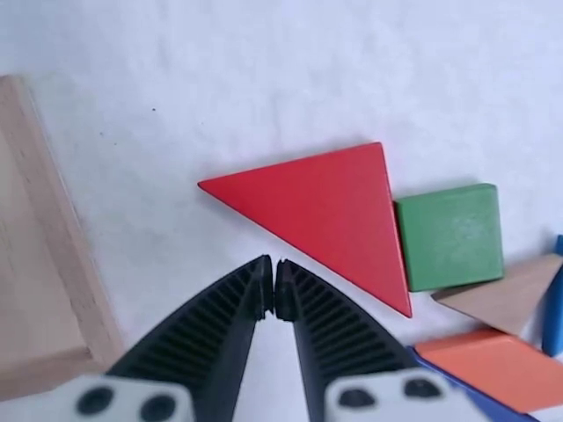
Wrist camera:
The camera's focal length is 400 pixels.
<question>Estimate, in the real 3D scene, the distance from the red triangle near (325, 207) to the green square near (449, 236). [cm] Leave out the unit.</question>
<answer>4.9</answer>
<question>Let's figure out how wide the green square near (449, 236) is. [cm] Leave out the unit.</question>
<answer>3.7</answer>
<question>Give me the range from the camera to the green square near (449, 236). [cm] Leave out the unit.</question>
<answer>15.4</answer>
